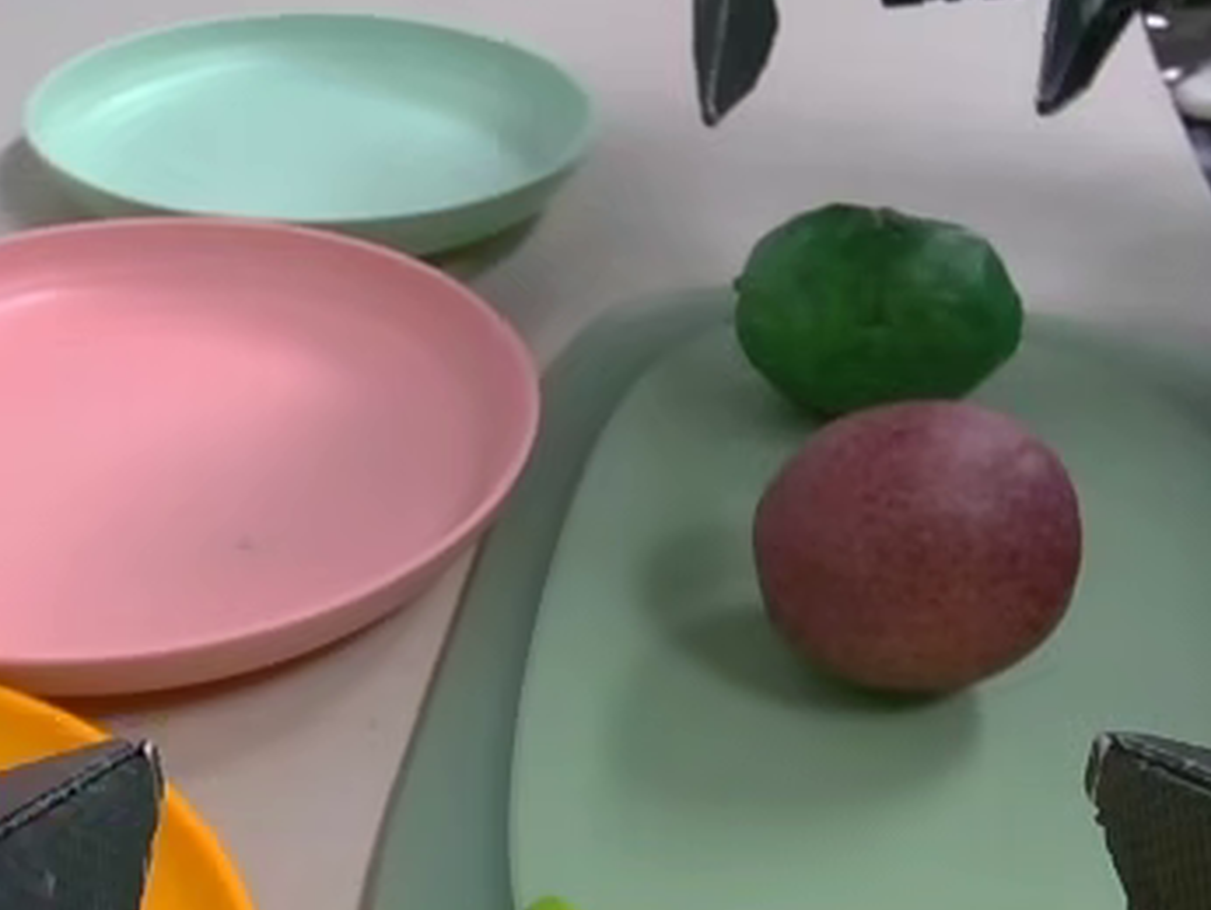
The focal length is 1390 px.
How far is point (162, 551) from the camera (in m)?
0.308
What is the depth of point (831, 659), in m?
0.261
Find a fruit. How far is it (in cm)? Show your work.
Position in the image: (866, 306)
Opposite edges: (735, 325), (1012, 284)
Size in pixels = √((1012 - 735)² + (325 - 284)²) = 280 px
True size ≈ 6.8 cm
Depth = focal length × true size / size in pixels = 1390 × 6.8 / 280 = 33.8 cm
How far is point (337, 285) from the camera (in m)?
0.381
